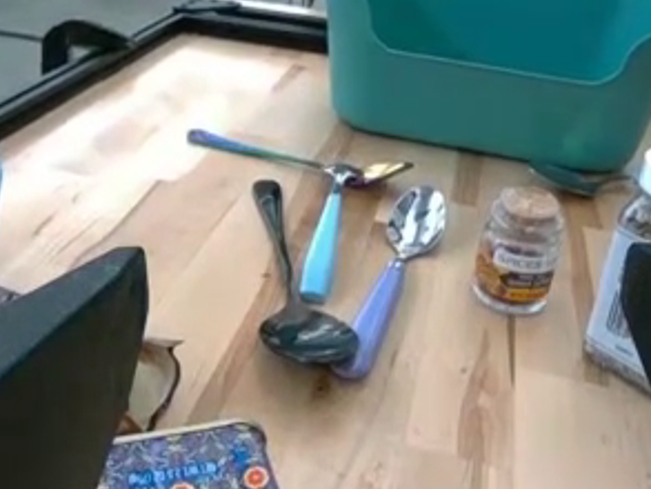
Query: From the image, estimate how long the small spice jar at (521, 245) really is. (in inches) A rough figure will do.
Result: 3 inches
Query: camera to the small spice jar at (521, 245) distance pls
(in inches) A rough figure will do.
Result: 14 inches
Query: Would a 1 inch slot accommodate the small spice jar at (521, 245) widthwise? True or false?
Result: false
